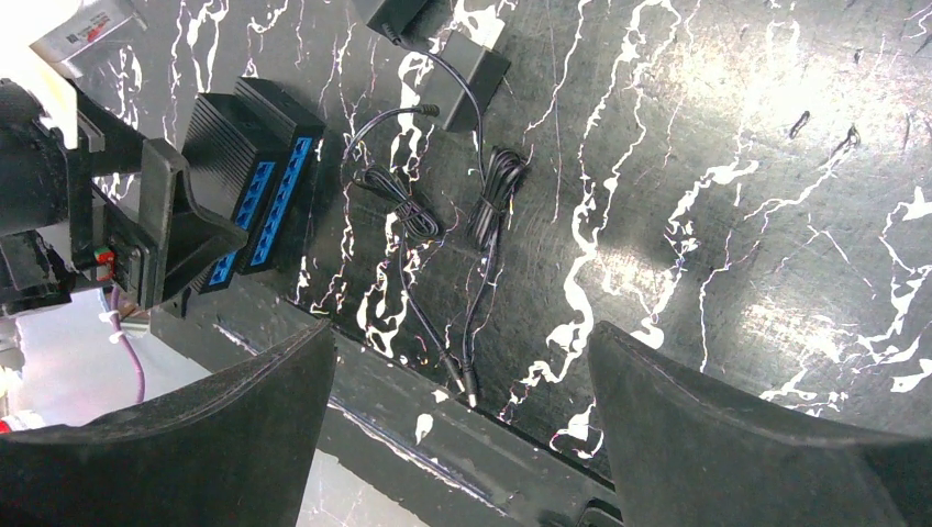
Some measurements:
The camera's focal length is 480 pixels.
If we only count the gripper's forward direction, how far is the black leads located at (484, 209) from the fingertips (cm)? 12.8 centimetres
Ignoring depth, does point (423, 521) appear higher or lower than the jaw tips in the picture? Lower
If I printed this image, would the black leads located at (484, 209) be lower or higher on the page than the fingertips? Higher
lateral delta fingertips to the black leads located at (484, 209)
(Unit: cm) Right 2.0 centimetres
